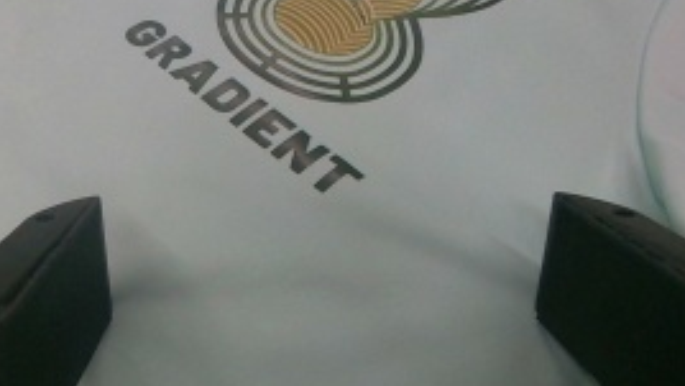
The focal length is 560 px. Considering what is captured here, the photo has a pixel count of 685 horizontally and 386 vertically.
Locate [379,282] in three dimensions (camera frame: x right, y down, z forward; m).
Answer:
(0.007, 0.018, 0.111)

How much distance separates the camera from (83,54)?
0.487 feet

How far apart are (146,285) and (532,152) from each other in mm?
98

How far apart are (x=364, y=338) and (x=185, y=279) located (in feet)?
0.117

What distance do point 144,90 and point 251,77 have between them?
0.098 ft

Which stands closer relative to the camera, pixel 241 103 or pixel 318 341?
pixel 318 341

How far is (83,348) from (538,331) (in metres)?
0.081

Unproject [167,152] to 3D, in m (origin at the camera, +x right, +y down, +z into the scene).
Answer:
(-0.045, -0.011, 0.138)

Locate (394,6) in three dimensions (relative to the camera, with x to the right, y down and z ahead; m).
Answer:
(0.015, -0.057, 0.171)

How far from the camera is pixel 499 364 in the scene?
0.104m

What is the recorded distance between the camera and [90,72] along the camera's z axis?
14.6 cm

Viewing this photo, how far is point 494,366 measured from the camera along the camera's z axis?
0.103m

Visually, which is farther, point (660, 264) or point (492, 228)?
point (492, 228)

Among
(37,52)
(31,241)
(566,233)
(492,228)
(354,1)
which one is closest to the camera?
(31,241)

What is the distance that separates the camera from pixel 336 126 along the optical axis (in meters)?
0.142

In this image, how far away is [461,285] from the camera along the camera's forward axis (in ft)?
0.374

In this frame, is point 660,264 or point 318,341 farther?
point 318,341

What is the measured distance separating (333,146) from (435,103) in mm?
34

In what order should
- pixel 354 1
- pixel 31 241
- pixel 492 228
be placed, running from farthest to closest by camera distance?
pixel 354 1, pixel 492 228, pixel 31 241

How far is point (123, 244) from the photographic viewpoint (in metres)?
0.110

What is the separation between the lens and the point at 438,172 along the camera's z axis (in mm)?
133

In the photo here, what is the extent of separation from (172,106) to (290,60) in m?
0.036

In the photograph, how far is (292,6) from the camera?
166 millimetres
